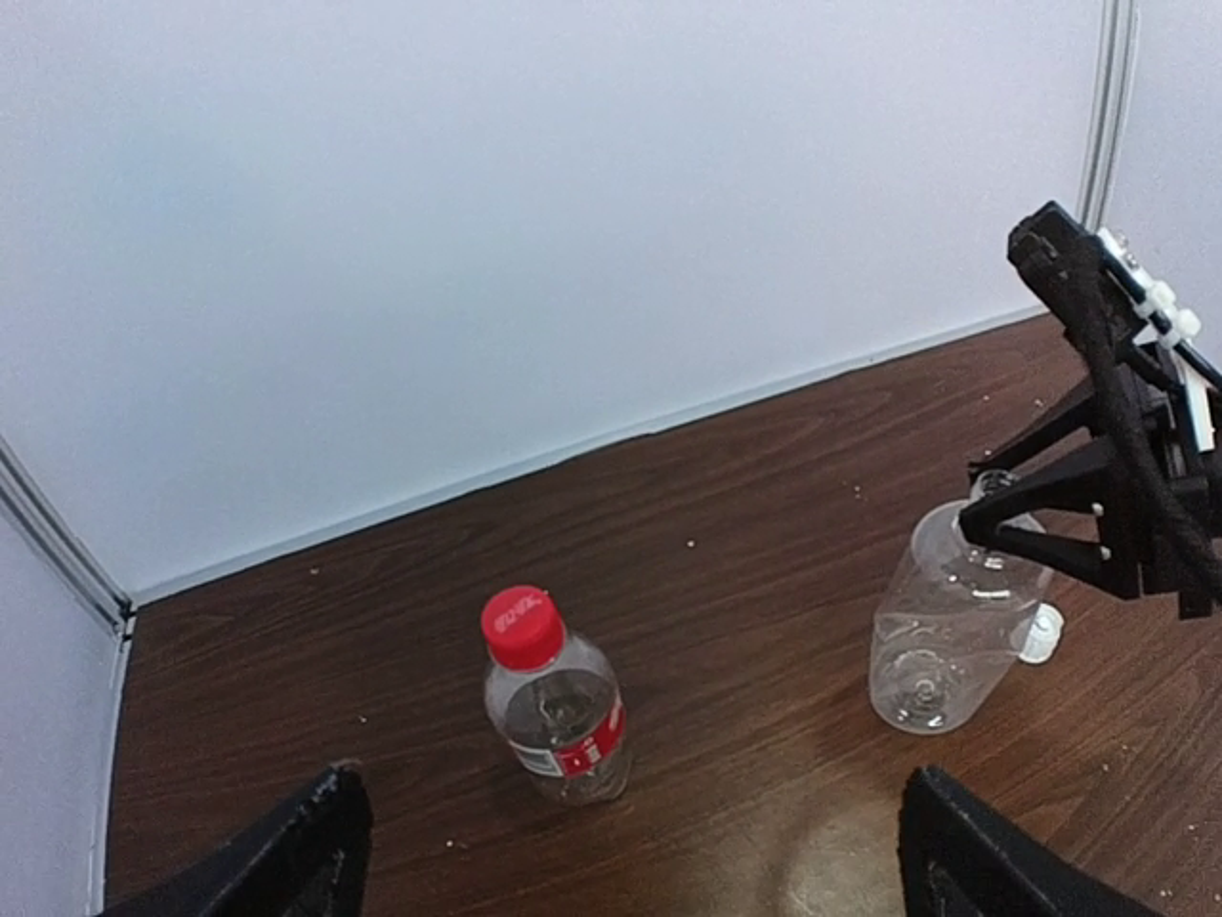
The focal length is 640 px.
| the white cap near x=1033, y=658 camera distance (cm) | 35 |
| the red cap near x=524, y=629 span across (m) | 0.03 |
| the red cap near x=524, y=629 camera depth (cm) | 24 |
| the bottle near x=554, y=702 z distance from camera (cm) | 26 |
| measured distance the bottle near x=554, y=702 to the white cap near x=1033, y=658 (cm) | 31 |
